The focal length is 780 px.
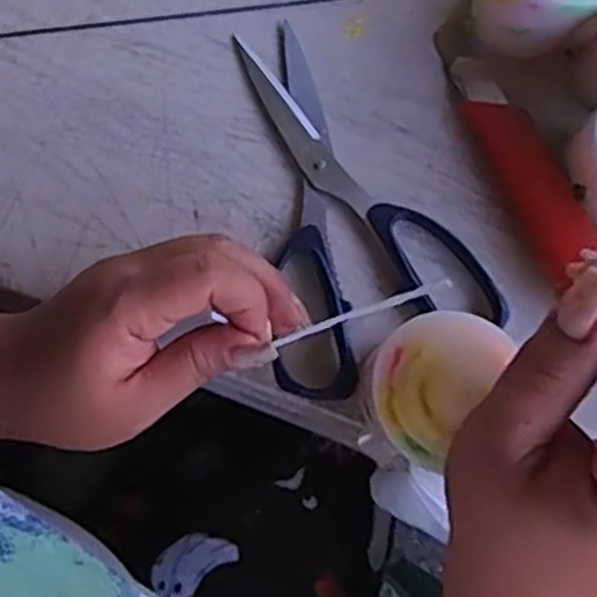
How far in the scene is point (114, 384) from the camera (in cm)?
28.9

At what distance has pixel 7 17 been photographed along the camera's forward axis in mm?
373

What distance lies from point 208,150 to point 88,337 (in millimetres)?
129

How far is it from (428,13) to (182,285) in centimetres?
22.0

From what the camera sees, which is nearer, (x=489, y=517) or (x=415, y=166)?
(x=489, y=517)

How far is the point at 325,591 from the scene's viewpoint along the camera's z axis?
492 millimetres

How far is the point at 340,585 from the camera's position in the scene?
19.56 inches

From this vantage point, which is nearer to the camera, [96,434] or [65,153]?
[96,434]

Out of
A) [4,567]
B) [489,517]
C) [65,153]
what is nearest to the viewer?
[4,567]

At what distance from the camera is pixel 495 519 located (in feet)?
0.889

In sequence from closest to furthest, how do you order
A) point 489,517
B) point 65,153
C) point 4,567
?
1. point 4,567
2. point 489,517
3. point 65,153

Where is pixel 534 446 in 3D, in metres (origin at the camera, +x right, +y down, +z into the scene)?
(0.068, 0.042, 0.258)

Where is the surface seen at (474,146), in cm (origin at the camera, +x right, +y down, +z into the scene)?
(8.4, -7.5, 39.4)

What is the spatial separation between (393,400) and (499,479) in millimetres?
52

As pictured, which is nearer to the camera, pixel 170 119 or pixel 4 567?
pixel 4 567

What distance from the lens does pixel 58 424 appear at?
298 millimetres

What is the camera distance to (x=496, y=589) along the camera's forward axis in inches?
10.97

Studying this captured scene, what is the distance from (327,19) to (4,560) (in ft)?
0.962

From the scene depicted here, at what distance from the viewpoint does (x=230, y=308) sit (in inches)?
11.42

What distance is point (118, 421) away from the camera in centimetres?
29.5

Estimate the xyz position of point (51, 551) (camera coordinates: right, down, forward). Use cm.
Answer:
(-8.1, 8.2, 26.0)

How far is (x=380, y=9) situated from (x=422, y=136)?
0.073 meters

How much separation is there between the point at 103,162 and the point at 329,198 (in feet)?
0.360
